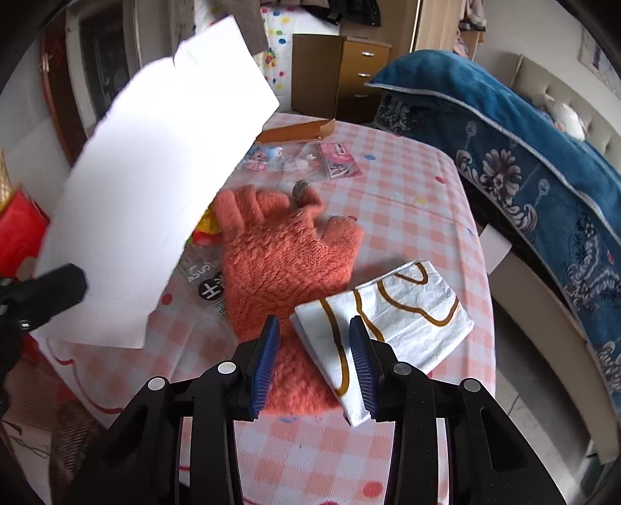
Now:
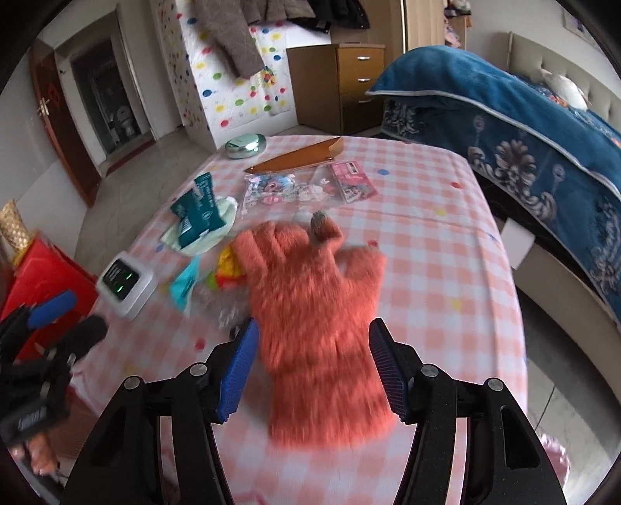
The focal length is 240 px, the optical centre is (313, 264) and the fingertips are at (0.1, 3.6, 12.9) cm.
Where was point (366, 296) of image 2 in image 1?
[341, 263]
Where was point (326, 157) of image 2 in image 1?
[316, 136]
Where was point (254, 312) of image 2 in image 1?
[225, 267]
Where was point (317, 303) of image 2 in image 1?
[291, 263]
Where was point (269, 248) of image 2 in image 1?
[249, 208]
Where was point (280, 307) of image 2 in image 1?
[253, 264]
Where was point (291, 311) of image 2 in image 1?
[263, 268]
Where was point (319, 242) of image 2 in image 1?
[299, 207]
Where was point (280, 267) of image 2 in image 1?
[257, 226]
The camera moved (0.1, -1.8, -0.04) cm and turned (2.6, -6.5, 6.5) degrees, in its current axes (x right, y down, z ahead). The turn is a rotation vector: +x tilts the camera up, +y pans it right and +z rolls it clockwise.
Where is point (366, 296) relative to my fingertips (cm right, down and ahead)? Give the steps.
Match in image 1: (341, 263)
Lens distortion: small
Corrected for the turn = (341, 263) rotated by (-2.6, 6.5, -6.5) degrees = (369, 269)
Parallax in y = 269 - 296 = -27 px
Pixels from centre = 269 - 264 = 5 px
Depth = (focal length * move down - pixels from centre * move ahead) / parallax = (240 * (-1.8) - 5 * (-0.04)) / (-27) = (-432 - (-0.2)) / (-27) = -431.8 / (-27) = 16.0 cm
Right of the camera = (x - centre x) * depth / focal length = (366 - 313) * 16.0 / 240 = 3.5 cm
Down from the camera = (y - centre y) * depth / focal length = (296 - 264) * 16.0 / 240 = 2.1 cm
Offset = (right, down, depth) - fingertips = (3.5, 2.1, 16.0) - (0.1, 3.6, 12.9) = (3.4, -1.5, 3.1) cm
Between the fingers? no
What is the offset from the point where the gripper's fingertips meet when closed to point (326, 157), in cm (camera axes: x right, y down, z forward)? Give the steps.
Match in image 1: (316, 136)
Lens distortion: too large to triangulate
Estimated depth ≈ 29.3 cm
Right of the camera ≈ 1.8 cm
Down from the camera ≈ -14.0 cm
Offset = (right, down, depth) - fingertips = (1.8, -14.0, 29.3) - (0.1, 3.6, 12.9) = (1.7, -17.6, 16.4) cm
Between the fingers? no
